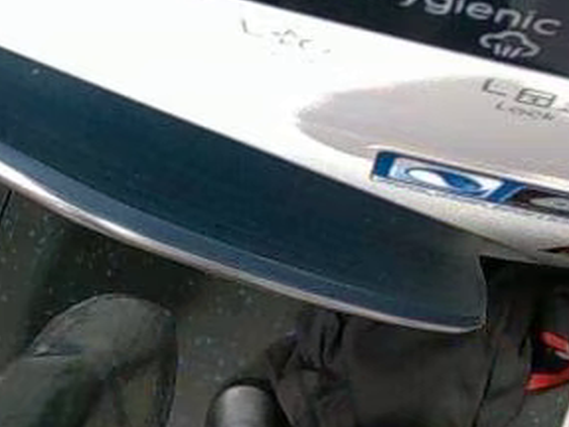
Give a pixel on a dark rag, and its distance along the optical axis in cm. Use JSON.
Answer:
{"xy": [394, 392], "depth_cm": 58.4}

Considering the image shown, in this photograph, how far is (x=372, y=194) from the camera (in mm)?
193

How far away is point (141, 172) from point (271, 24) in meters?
0.063

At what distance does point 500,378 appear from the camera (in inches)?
23.32

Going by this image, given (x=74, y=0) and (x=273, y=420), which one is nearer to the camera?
(x=74, y=0)

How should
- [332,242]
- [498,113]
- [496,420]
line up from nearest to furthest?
[498,113] → [332,242] → [496,420]

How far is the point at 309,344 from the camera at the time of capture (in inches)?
23.96

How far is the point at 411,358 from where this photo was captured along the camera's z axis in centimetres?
57.7

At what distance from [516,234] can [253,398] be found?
17.62 inches

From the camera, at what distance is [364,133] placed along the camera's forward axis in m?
0.136

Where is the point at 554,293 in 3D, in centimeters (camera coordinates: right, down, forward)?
(21.5, 6.4, 62.1)

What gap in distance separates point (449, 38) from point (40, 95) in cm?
8.7

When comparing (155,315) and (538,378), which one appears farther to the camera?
(538,378)

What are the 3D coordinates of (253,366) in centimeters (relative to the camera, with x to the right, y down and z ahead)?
(-2.4, 12.5, 64.9)

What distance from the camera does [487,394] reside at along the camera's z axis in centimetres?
59.1

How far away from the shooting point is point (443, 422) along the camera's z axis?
0.589 metres

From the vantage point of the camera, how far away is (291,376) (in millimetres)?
616

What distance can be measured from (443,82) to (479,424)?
53.9 centimetres
